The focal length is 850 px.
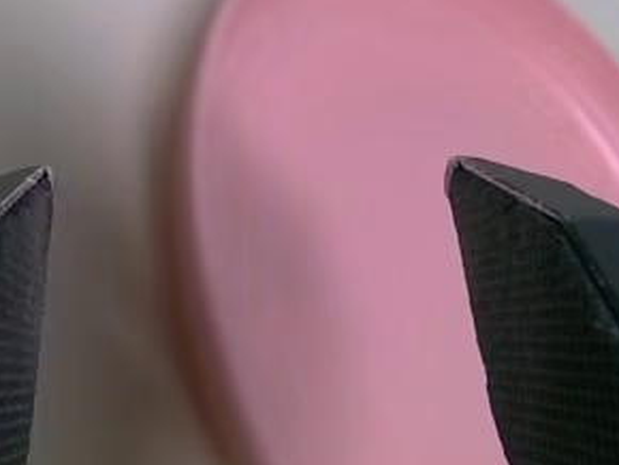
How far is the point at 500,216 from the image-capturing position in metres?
0.093

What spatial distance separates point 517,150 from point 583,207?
0.178 m

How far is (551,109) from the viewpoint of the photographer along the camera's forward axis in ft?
0.892

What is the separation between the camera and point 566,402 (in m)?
0.079

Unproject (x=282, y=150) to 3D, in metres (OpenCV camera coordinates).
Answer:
(-0.006, -0.018, 0.182)

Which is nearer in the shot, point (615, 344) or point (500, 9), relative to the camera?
point (615, 344)

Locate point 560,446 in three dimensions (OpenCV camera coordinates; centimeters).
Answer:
(2.2, 1.9, 8.1)

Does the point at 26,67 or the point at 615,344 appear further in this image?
the point at 26,67

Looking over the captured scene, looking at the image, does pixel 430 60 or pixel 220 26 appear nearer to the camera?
pixel 220 26

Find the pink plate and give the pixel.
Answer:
(468, 126)

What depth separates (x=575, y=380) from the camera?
7.8 centimetres

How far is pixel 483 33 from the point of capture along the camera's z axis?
0.258 meters

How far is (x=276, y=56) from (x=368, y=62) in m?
0.036

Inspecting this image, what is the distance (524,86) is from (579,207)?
0.192 meters

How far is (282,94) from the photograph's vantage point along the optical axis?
0.189 meters

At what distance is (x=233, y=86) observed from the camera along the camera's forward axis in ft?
0.581

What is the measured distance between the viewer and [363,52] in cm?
22.1
